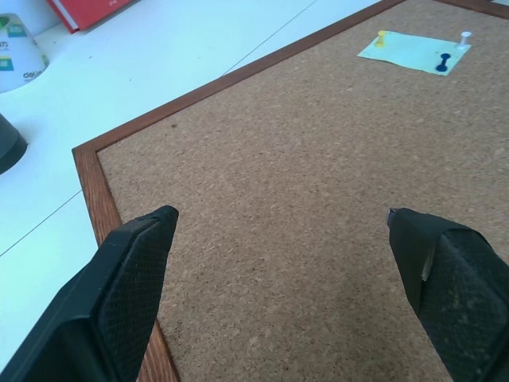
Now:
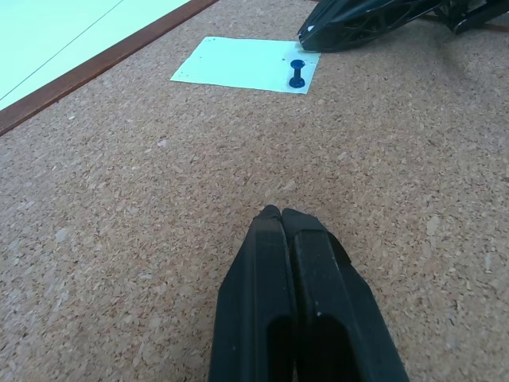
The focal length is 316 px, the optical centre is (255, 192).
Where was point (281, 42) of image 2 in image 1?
[438, 40]
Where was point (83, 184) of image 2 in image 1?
[304, 101]
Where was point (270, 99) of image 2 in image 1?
[420, 75]
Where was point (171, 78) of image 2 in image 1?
[357, 54]
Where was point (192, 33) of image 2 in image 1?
[374, 27]
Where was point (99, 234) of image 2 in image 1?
[314, 123]
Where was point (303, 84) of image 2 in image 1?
[445, 70]
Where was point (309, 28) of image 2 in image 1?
[463, 33]
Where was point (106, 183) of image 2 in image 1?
[317, 103]
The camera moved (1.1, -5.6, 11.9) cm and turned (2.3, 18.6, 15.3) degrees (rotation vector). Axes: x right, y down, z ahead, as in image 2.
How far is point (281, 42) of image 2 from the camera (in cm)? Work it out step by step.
Same point in image 1: (438, 40)
Lens distortion: small
Without the rotation = (438, 40) rotated by (-2.3, -18.6, -15.3) degrees = (280, 44)
Shift in y = 44 − 42 = 2 px, too small to triangulate
Estimated depth ≈ 18.5 cm
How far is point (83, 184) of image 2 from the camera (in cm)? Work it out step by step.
Same point in image 1: (304, 101)
Lens distortion: small
Without the rotation = (304, 101) rotated by (-2.3, -18.6, -15.3) degrees = (177, 117)
Shift in x = 177 − 83 = 94 px
Pixels from centre = 177 − 255 = -78 px
Depth = (focal length × move right − pixels from centre × move ahead) / shift = (316 × 1.1 − (-78) × 11.9) / 94 = (347.6 − (-928.2)) / 94 = 1275.8 / 94 = 13.6 cm
